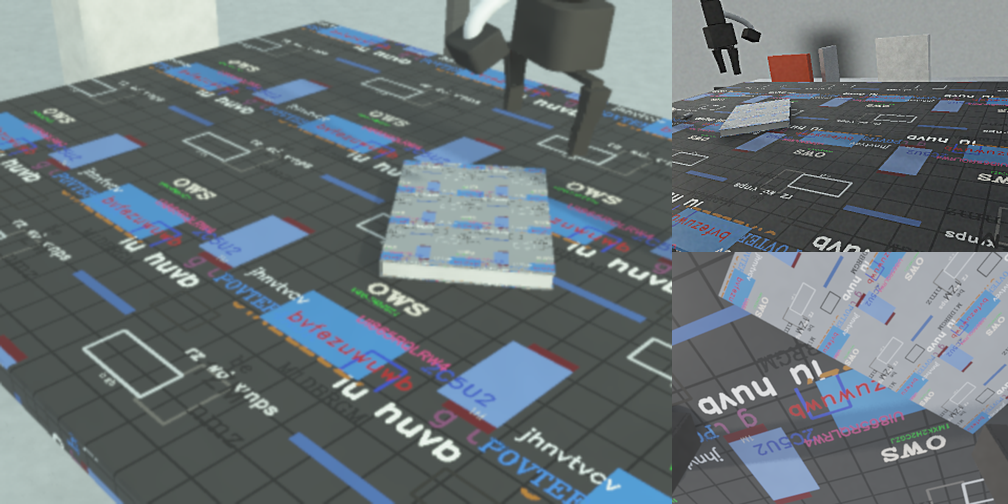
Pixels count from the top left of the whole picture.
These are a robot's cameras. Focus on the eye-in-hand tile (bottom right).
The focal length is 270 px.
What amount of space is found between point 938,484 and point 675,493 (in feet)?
0.898

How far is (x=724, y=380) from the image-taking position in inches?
8.34

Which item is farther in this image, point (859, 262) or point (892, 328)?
point (892, 328)

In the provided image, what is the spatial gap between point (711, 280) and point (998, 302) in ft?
0.600

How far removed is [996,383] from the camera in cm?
19.6

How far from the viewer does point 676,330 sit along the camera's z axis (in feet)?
0.624

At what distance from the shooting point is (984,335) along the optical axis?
17.7 cm

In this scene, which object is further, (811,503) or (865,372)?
(811,503)

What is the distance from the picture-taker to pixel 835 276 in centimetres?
15.7

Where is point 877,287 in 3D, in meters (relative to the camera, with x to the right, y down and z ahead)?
(0.022, -0.054, 0.160)

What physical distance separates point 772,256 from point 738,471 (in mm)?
208

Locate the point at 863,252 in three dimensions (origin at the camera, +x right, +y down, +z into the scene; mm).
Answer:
(13, -71, 150)

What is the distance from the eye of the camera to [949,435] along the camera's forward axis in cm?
24.2

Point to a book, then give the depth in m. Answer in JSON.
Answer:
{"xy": [902, 304], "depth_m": 0.165}

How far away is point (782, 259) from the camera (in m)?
0.152

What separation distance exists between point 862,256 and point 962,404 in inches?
5.17

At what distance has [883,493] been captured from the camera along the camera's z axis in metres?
0.284

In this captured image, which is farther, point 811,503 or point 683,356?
point 811,503
